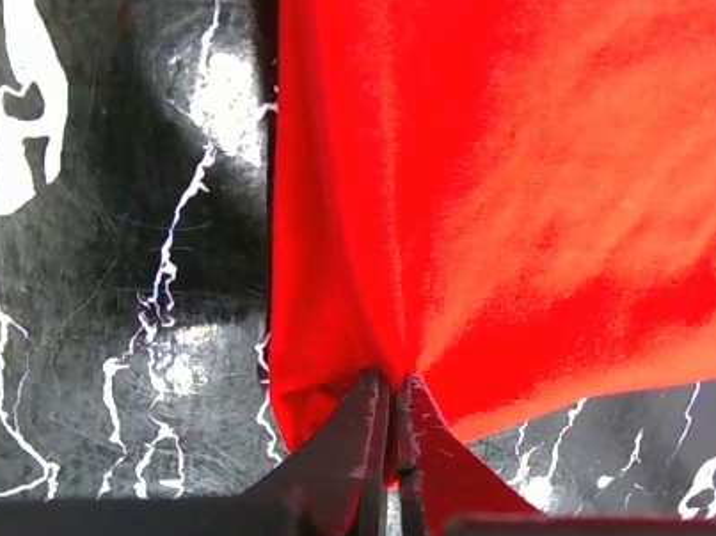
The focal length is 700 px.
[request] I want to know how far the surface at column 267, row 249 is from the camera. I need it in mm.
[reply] 157 millimeters.
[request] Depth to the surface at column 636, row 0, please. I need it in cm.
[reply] 15 centimeters.
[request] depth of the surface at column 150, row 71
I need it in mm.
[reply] 134 millimeters.
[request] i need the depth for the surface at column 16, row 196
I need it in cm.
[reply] 13 centimeters.
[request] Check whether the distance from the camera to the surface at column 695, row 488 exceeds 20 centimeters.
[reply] Yes.
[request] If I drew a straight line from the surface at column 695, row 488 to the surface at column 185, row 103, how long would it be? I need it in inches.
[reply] 9 inches.
